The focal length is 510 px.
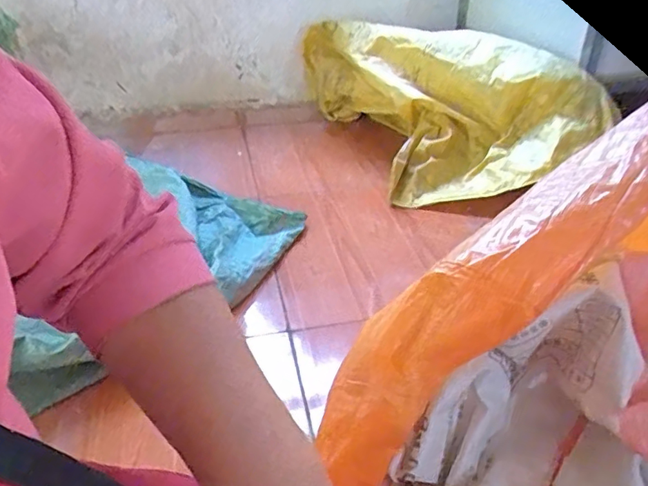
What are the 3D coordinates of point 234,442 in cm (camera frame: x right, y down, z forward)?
(-4.8, 10.8, 27.7)

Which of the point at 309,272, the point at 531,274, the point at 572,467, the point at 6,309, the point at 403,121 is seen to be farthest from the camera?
the point at 403,121

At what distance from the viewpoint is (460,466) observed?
622mm

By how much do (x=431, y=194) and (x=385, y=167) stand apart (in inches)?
10.02

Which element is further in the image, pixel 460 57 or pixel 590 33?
pixel 460 57

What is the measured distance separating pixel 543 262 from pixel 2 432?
505 mm

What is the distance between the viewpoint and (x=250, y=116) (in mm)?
2123

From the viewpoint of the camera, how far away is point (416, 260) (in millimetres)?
1226

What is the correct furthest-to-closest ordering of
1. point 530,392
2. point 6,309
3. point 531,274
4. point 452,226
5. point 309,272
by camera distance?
point 452,226
point 309,272
point 530,392
point 531,274
point 6,309

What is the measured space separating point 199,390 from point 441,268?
1.112 feet

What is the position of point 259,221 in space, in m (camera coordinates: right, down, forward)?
(-0.176, -0.059, 1.403)

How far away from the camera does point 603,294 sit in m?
0.58

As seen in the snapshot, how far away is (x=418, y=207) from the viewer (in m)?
1.54

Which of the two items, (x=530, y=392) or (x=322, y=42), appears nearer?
(x=530, y=392)

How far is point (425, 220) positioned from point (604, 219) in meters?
0.98

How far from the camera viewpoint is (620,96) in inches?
54.88

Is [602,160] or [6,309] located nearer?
[6,309]

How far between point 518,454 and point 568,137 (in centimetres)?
112.0

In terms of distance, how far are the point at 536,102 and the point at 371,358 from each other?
1.31 metres

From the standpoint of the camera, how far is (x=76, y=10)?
176.8 cm

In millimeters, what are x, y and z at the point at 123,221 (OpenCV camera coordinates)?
(-111, -12, 285)

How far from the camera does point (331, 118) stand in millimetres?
2024

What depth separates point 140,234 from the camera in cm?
29.0
